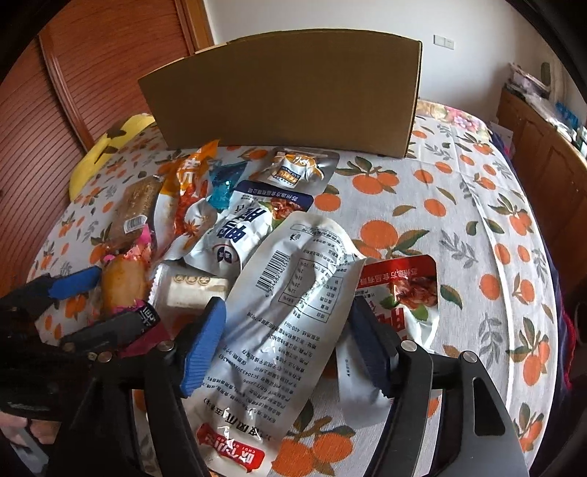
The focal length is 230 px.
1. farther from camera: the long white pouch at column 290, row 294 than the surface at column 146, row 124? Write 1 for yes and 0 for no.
0
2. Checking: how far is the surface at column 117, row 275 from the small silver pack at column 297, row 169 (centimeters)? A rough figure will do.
About 16 centimeters.
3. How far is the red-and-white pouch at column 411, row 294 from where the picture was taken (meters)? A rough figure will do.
Maybe 0.11 meters.
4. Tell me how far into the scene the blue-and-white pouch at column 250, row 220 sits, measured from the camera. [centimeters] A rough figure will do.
15 centimeters from the camera.
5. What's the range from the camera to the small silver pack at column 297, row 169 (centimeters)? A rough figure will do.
I'd estimate 18 centimeters.
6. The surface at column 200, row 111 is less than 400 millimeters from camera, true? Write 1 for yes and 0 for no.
1
